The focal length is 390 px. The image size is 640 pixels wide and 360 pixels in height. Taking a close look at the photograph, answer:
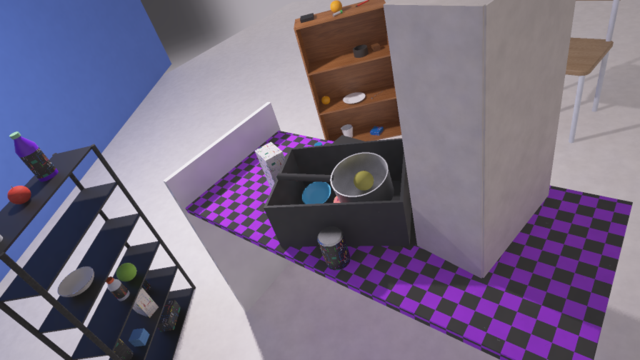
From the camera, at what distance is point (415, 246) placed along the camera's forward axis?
3.656ft

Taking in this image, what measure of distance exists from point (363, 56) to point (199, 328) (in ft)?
6.14

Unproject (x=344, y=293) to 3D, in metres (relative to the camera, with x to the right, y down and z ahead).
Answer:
(0.119, 0.549, 1.903)

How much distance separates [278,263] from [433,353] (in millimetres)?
872

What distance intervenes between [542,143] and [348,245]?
0.58 m

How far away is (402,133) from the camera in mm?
888

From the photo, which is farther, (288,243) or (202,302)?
(202,302)

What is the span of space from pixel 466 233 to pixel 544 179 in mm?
327

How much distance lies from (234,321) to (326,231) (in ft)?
3.59

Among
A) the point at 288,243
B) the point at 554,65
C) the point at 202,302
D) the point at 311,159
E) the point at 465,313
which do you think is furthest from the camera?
the point at 202,302

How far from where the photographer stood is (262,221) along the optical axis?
53.65 inches

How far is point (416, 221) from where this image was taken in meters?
1.05

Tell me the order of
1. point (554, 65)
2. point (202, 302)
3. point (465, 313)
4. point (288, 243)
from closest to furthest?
point (554, 65) → point (465, 313) → point (288, 243) → point (202, 302)

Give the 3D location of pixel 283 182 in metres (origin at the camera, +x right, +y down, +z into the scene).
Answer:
(-0.117, 0.008, 1.275)

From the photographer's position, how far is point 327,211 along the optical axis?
109.7 centimetres

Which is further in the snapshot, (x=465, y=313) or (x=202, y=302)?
(x=202, y=302)

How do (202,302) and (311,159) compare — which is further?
(202,302)

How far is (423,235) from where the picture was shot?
1.06 metres

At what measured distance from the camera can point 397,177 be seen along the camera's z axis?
1.34m

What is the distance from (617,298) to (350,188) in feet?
4.04

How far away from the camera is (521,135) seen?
0.85 m

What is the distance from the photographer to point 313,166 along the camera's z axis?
1387 millimetres

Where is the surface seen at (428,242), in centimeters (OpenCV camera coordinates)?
(29.5, 16.9, 106.3)
